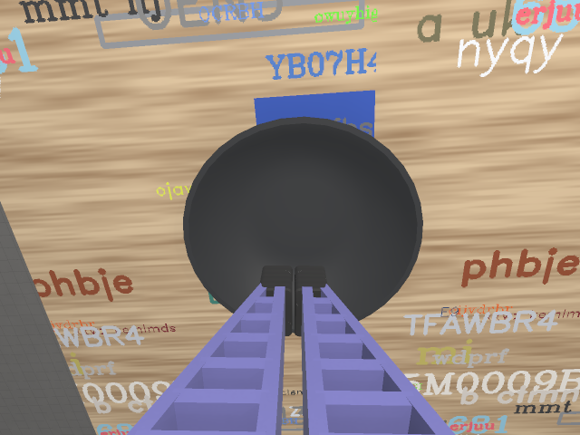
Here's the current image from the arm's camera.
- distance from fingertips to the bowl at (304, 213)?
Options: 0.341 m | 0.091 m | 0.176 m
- 0.091 m
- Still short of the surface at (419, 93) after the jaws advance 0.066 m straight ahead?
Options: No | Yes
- Yes
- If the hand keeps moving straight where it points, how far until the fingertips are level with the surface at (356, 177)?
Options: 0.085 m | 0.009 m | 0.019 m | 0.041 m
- 0.085 m
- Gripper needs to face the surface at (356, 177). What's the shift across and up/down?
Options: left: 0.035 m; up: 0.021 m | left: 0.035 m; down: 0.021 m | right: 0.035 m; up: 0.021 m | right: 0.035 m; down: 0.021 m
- right: 0.035 m; up: 0.021 m
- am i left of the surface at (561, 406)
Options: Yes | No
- Yes
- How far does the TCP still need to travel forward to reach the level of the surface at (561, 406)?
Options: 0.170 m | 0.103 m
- 0.103 m
